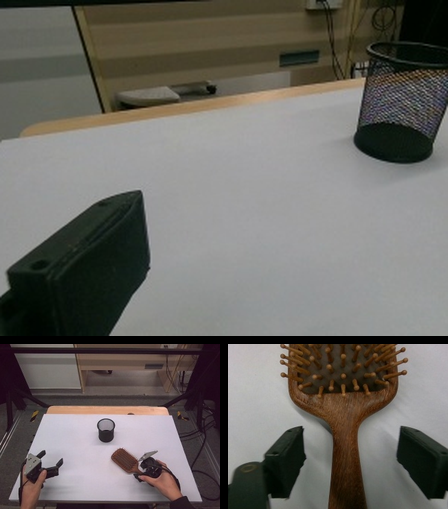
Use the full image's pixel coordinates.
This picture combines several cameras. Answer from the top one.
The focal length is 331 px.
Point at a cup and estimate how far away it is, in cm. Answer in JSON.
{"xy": [407, 100], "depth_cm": 29.9}
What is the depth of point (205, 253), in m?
0.23
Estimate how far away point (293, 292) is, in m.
0.20
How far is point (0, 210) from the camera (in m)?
0.27
